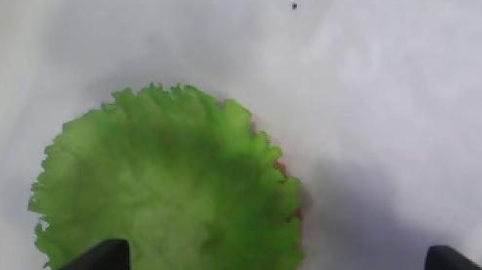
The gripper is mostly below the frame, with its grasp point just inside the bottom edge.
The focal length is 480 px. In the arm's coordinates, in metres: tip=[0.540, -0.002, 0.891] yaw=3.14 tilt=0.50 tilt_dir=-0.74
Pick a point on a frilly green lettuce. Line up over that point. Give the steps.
Frilly green lettuce: pixel (162, 169)
Going straight down, the gripper lands at: (342, 228)
Gap right in the picture ≈ -0.064 m
Gap up in the picture ≈ 0.021 m
Picture right, in the arm's axes = (cos(yaw), sin(yaw)) = (cos(3.14), sin(3.14)) = (-1.000, 0.002)
Picture up, in the arm's axes = (-sin(yaw), cos(yaw)) = (-0.002, -1.000)
Move = gap right * picture right + gap up * picture up = -0.064 * (-1.000, 0.002) + 0.021 * (-0.002, -1.000) = (0.064, -0.021) m
Goal = tip + move = (0.540, -0.002) + (0.064, -0.021) = (0.604, -0.023) m
Distance to move = sqrt(0.064^2 + (-0.021)^2) = 0.067 m
Lined up already (within 0.02 m)? 0.067 >= 0.02, so no
